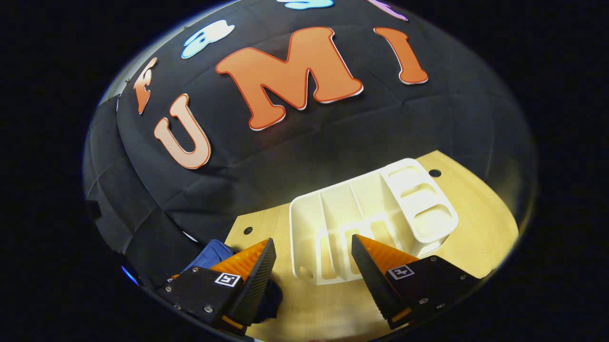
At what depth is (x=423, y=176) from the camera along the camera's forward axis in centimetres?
27.5

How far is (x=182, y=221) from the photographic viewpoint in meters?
0.626

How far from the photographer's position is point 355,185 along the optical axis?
13.55 inches

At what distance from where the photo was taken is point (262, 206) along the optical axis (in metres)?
0.657

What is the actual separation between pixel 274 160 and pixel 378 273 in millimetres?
465

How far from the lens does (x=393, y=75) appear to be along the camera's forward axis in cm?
31.6

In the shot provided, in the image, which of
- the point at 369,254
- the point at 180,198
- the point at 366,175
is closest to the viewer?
the point at 369,254

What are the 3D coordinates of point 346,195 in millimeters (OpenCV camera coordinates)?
(100, 59, 362)

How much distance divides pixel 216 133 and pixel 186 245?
0.686 meters

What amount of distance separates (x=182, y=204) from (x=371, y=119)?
0.932 meters

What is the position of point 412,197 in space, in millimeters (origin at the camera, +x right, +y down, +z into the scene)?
(233, 57, 272)

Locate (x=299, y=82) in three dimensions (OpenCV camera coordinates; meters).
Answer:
(-0.016, -0.274, 0.334)

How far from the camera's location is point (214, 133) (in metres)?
0.415

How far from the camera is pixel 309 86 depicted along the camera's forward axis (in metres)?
0.344

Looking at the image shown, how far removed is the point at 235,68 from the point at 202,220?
817mm

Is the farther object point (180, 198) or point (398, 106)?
point (180, 198)

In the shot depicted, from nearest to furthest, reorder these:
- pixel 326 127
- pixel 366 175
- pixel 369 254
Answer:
pixel 369 254, pixel 366 175, pixel 326 127

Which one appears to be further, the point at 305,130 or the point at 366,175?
the point at 305,130

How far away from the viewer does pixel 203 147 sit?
0.438m

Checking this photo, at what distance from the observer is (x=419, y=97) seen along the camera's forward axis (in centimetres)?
35.0

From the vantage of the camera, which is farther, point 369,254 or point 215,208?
point 215,208

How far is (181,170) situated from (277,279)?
1.968 ft

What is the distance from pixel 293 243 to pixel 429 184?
336 mm
